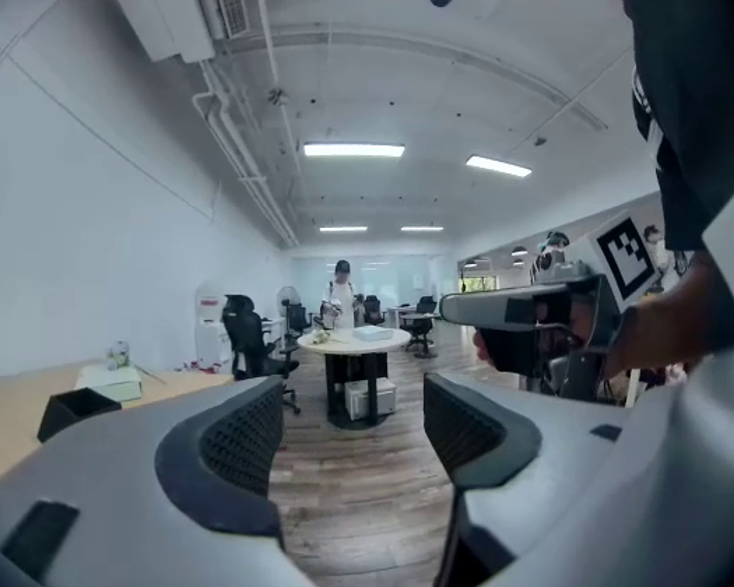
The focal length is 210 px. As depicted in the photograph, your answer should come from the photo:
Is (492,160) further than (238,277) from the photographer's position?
No

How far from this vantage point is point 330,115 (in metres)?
2.240

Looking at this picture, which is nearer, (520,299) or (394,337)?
(520,299)

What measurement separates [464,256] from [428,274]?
103.7 centimetres

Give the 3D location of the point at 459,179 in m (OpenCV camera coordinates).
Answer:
(2.046, -2.447, 4.035)

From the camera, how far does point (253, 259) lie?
3540mm

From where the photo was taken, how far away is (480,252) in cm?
471.7

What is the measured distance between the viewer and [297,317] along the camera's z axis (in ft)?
15.905

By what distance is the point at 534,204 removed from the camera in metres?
3.787

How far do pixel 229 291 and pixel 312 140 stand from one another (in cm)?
258.7

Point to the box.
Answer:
(76,411)

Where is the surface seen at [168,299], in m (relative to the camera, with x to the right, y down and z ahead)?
(-1.743, 0.094, 1.435)

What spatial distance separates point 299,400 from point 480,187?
18.004 ft

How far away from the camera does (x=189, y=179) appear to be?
157.5 centimetres

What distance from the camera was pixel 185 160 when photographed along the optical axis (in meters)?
1.439

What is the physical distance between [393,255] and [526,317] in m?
5.393

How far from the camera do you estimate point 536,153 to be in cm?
290.2

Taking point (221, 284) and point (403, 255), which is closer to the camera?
point (221, 284)
